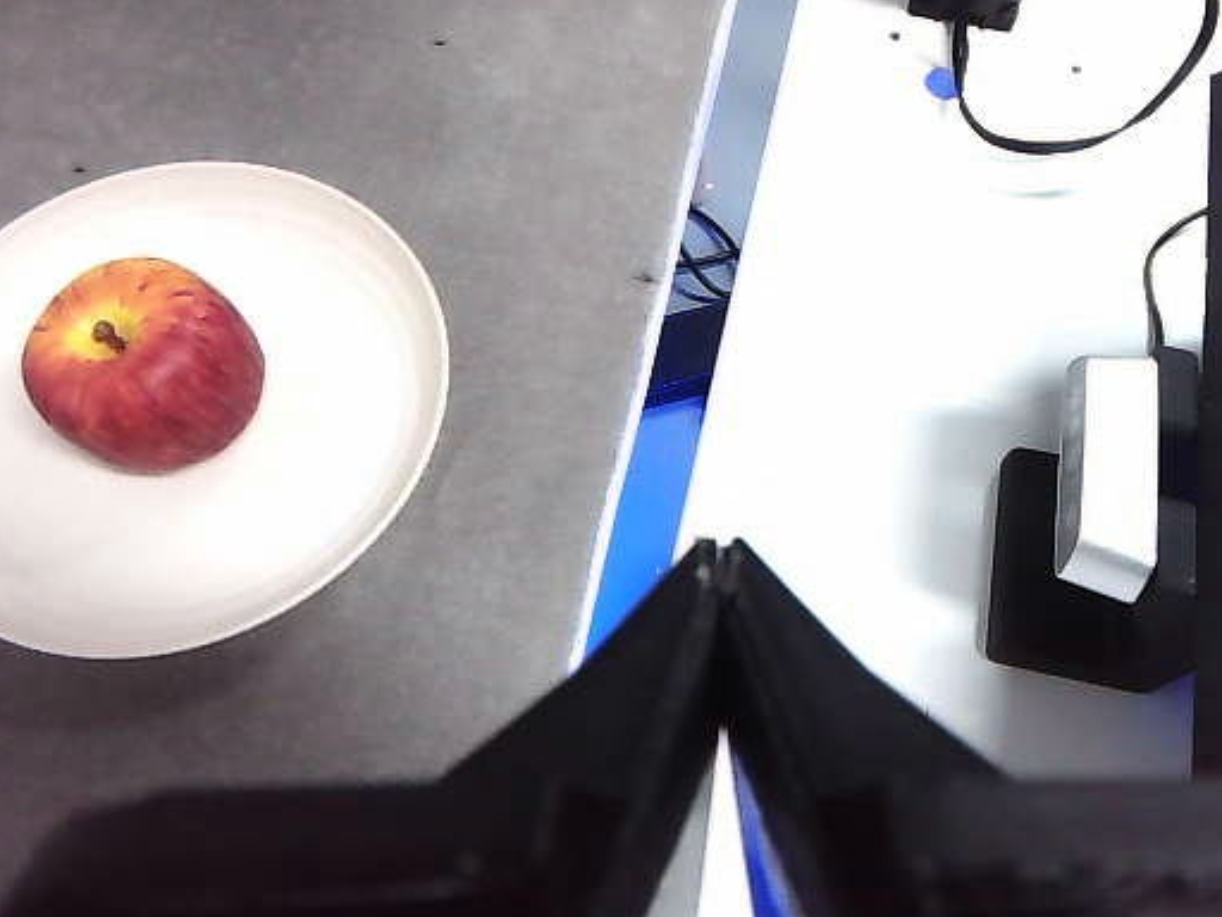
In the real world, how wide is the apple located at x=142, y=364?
3.1 inches wide.
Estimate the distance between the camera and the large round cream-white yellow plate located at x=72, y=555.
Depth: 15.5 inches.
